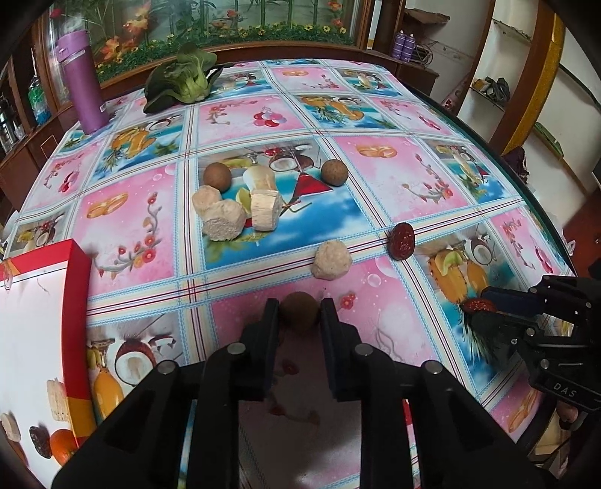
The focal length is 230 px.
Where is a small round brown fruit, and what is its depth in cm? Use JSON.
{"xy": [298, 306], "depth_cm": 11.6}
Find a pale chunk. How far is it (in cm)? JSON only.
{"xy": [332, 259], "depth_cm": 13.6}
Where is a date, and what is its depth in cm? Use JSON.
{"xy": [478, 306], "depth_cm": 12.8}
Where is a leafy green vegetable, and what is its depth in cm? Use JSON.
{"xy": [184, 81], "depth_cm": 24.1}
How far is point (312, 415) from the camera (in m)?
0.098
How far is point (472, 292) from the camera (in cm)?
14.5
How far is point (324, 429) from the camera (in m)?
0.093
